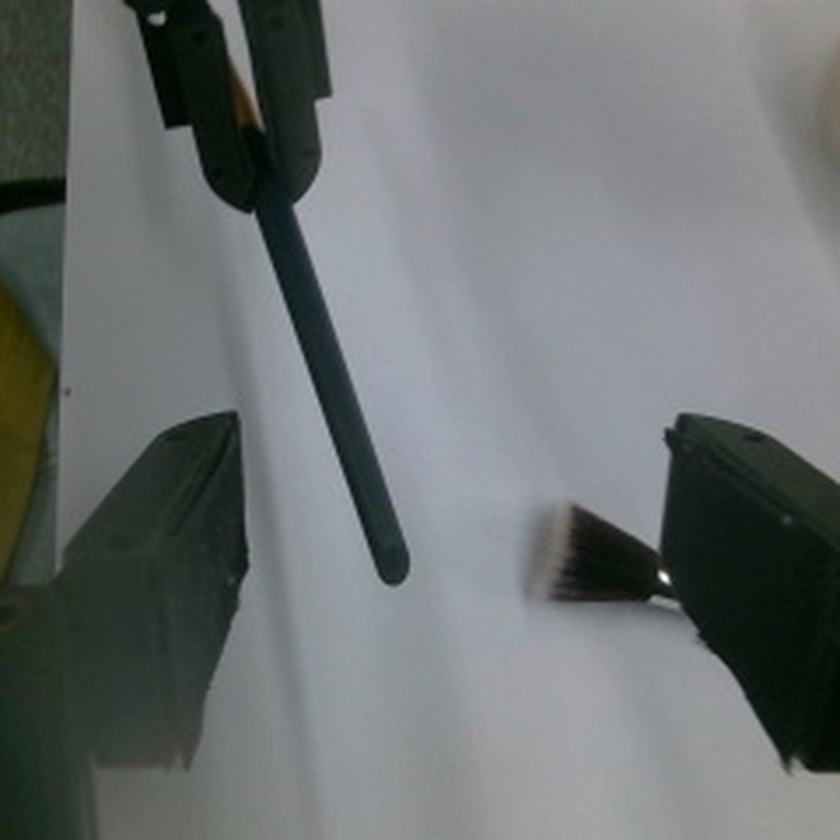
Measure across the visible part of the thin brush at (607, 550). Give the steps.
Physical size ≈ 2.0 cm
Edge pixels: (607, 523), (607, 600)
Size in the image = 600 - 523 = 77 px
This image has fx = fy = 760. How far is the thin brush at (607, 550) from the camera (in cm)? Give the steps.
Distance from the camera = focal length × physical size / size in the image = 760 × 2.0 / 77 = 19.7 cm
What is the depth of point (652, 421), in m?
0.225
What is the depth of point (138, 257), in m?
0.246
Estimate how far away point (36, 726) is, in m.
0.054
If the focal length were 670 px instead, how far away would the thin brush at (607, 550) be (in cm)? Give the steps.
Distance from the camera = focal length × physical size / size in the image = 670 × 2.0 / 77 = 17.4 cm
